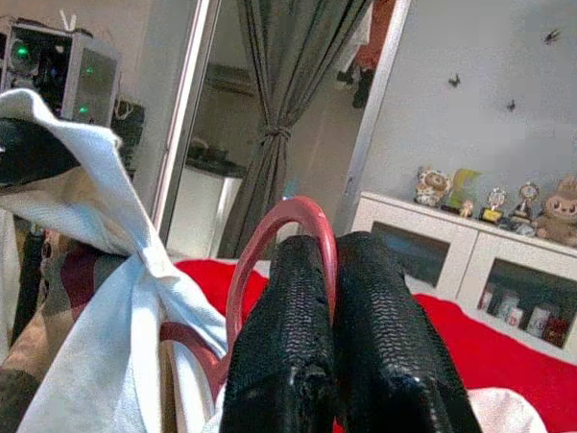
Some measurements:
Question: Is the point at <44, 307> at less than 40 centimeters from the camera? Return JSON.
Answer: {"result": true}

Question: Quick one: depth of the point at <532, 327>, in centimetres? Return JSON.
Answer: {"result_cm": 112.1}

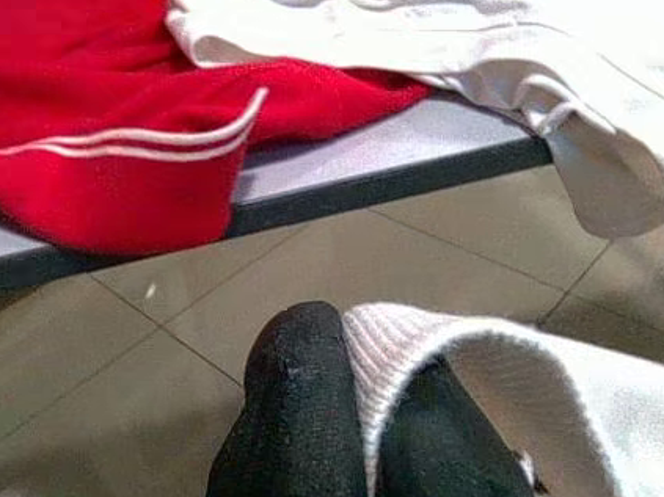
Question: Is the point at <512, 14> at less than 20 centimeters from the camera? Return JSON.
Answer: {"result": false}

Question: Quick one: depth of the point at <459, 149>, in centimetres? Return JSON.
Answer: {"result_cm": 28.6}

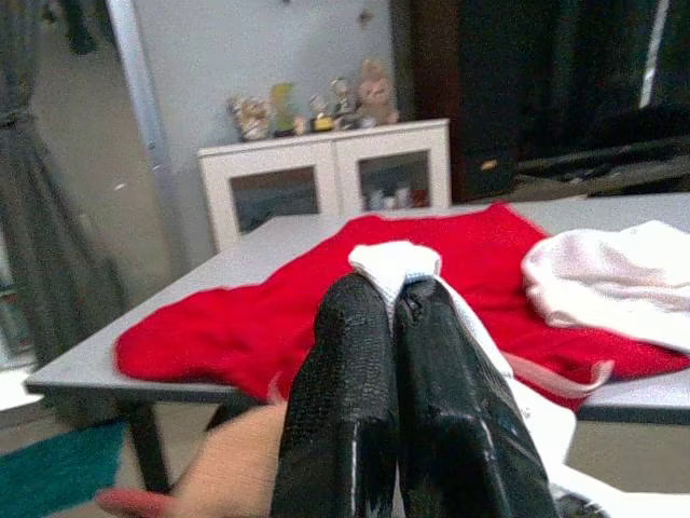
Question: Is the point at <631, 237> at less than 20 centimeters from the camera? Return JSON.
Answer: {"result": false}

Question: Quick one: depth of the point at <350, 373>, in centimetres? Return JSON.
Answer: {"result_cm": 6.2}

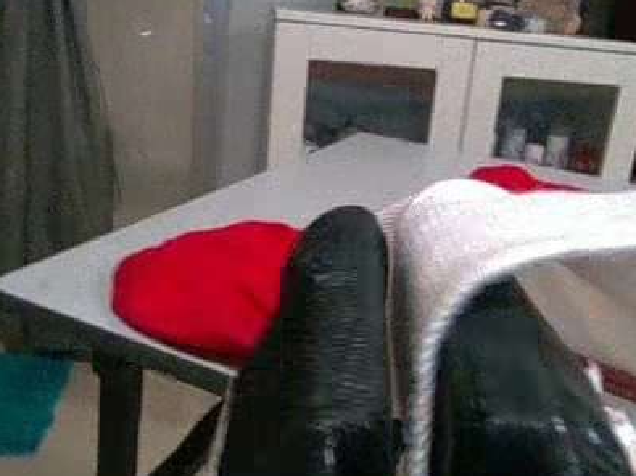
Question: Is the point at <99, 328> at less than 20 centimeters from the camera? Return JSON.
Answer: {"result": false}

Question: Quick one: depth of the point at <60, 158>, in centimetres? Return JSON.
Answer: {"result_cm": 132.9}

